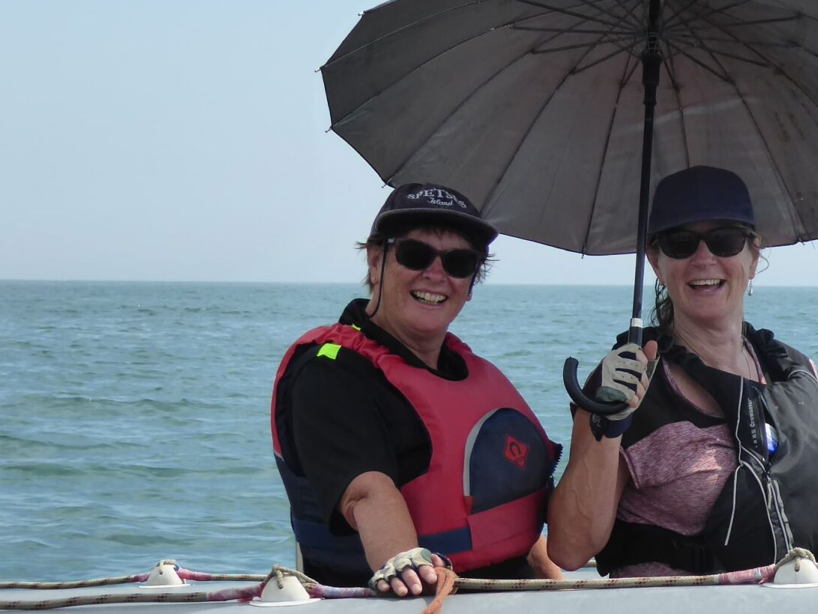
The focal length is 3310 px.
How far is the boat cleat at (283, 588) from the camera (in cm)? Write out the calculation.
Endpoints: (253, 602), (314, 599)
Physical size ≈ 8.0 cm
Apparent size = √((314 − 253)² + (602 − 599)²) = 61 px
Depth = focal length × physical size / apparent size = 3310 × 8.0 / 61 = 434.1 cm
